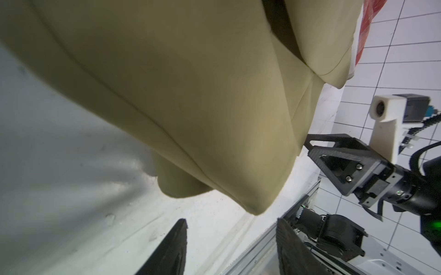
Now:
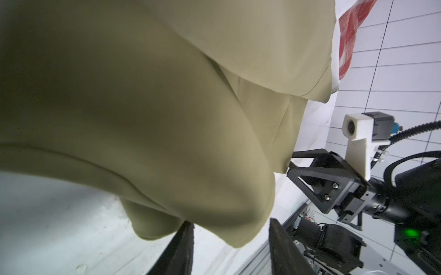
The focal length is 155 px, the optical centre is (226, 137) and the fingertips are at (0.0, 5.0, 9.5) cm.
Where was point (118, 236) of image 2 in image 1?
[145, 189]
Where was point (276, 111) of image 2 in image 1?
[296, 88]
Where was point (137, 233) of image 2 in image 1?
[162, 190]
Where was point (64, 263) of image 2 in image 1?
[95, 209]
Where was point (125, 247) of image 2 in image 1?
[151, 203]
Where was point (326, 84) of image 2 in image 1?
[345, 67]
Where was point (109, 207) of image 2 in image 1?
[140, 157]
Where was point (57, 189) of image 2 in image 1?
[93, 126]
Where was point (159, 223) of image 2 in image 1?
[184, 183]
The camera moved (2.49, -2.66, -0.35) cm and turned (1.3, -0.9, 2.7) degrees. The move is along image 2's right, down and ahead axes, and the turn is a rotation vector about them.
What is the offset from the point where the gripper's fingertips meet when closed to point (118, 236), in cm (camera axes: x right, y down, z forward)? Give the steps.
In image 1: (145, 189)
Lens distortion: small, but non-square pixels can throw off triangulation
Depth ≈ 11.1 cm
Right of the camera ≈ -7.8 cm
Down from the camera ≈ 6.6 cm
Offset = (right, down, depth) - fingertips = (-7.8, 6.6, 11.1) - (0.0, 5.0, 9.5) = (-7.8, 1.6, 1.6) cm
Between the fingers? no
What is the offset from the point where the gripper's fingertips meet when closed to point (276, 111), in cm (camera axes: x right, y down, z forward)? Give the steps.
In image 1: (296, 88)
Lens distortion: small
With the camera's turn undone = (296, 88) rotated by (-1.3, 0.9, -2.7) degrees = (296, 88)
Shift in y = 88 - 111 = -23 px
Pixels from centre = 88 - 137 = -49 px
Depth = (focal length · move down - pixels from centre · move ahead) / shift = (155 · (-2.66) - (-49) · (-0.35)) / (-23) = (-412.3 - 17.15) / (-23) = -429.45 / (-23) = 18.7 cm
Right of the camera ≈ 6.1 cm
Down from the camera ≈ -3.0 cm
Offset = (right, down, depth) - fingertips = (6.1, -3.0, 18.7) - (0.0, 5.0, 9.5) = (6.1, -8.0, 9.2) cm
Between the fingers? no
